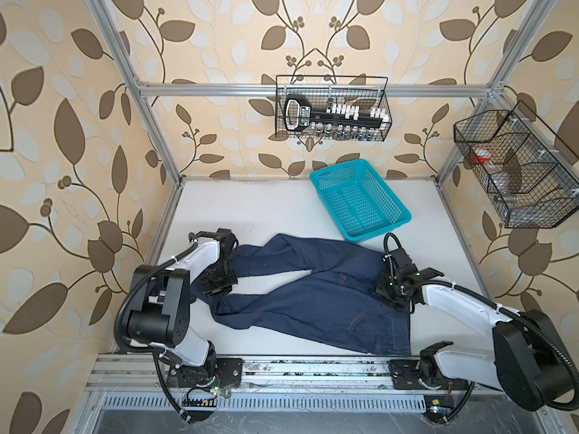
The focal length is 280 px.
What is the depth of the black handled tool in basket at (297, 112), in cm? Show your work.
Physical size: about 11.7 cm
Endpoints: (297, 93), (297, 131)
Size in the image = 131 - 93 = 38 px
Distance from the camera = focal length * physical size / size in the image = 280 * 11.7 / 38 = 86.2 cm
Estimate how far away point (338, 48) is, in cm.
84.6
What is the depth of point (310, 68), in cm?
89.1
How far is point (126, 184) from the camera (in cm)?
91.3
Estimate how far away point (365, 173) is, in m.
1.144
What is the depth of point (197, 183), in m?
1.225
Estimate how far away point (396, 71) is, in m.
0.899
